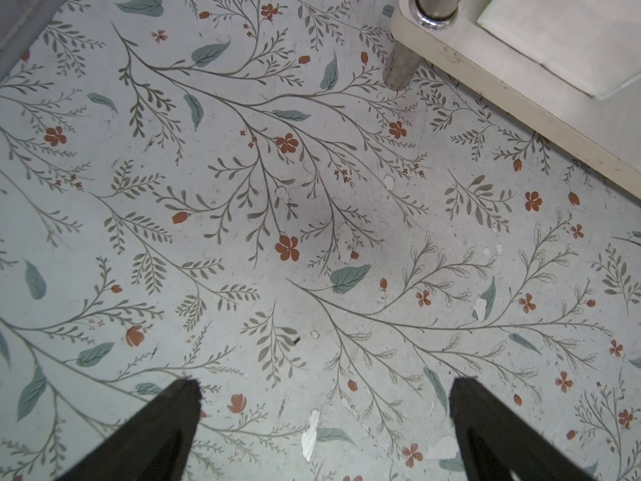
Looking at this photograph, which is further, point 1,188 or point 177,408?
point 1,188

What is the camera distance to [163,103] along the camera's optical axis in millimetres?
212

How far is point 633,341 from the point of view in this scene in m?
0.217

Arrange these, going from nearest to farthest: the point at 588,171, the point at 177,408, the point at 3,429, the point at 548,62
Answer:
the point at 177,408, the point at 548,62, the point at 3,429, the point at 588,171

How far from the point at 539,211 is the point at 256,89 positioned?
247mm

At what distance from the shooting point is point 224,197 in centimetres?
20.8

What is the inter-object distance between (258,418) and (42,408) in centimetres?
13.4

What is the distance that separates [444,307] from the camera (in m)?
0.210

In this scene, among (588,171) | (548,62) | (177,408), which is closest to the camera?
(177,408)

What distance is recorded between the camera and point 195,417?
9.3cm

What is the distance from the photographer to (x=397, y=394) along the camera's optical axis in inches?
7.91

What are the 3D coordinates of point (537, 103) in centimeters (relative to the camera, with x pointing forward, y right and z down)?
(16.3, 13.3, -7.8)

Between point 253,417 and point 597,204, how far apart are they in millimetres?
317

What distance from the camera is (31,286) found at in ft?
0.632

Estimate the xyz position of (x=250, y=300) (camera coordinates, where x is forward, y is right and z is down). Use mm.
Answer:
(201, -49, 40)

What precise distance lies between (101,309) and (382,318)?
0.631 ft

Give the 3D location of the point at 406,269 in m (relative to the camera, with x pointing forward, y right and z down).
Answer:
(0.211, 0.065, 0.021)

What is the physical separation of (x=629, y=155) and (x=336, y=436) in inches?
9.96

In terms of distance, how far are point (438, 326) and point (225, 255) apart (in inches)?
6.47

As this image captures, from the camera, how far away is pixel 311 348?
0.200m

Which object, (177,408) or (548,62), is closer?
(177,408)

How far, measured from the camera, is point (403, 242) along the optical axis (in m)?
0.213

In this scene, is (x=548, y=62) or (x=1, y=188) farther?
(x=1, y=188)
